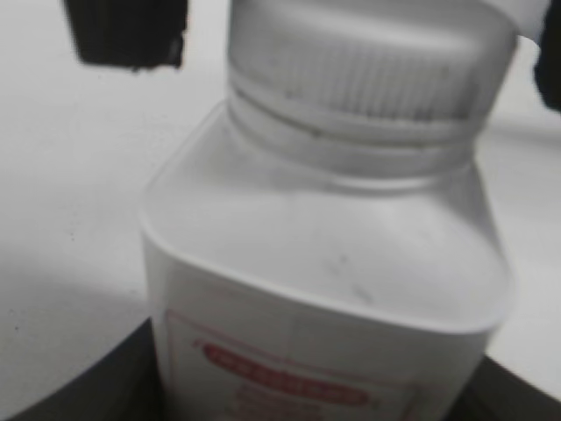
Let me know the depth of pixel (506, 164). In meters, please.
0.270 meters
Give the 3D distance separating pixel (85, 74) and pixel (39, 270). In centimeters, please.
19.7 centimeters
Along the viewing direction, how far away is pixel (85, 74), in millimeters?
315 millimeters
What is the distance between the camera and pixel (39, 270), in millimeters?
165 millimeters
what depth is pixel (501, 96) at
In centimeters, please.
35.9 centimeters
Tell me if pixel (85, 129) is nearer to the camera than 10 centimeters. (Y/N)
N
